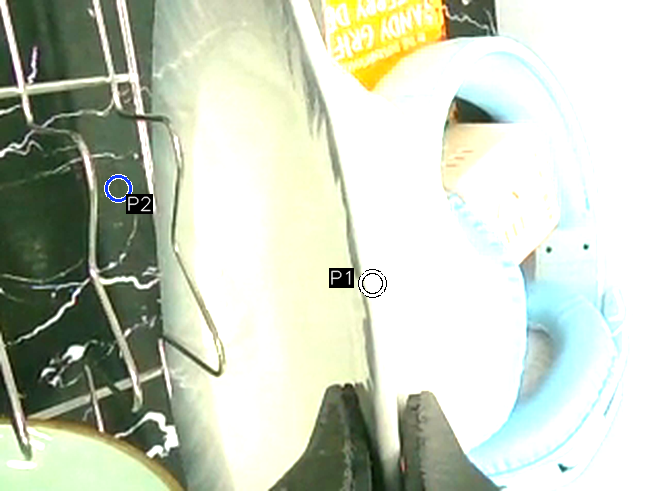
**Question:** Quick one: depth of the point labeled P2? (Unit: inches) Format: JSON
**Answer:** {"result_in": 12.8}

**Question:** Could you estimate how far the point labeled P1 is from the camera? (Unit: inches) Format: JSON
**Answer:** {"result_in": 4.5}

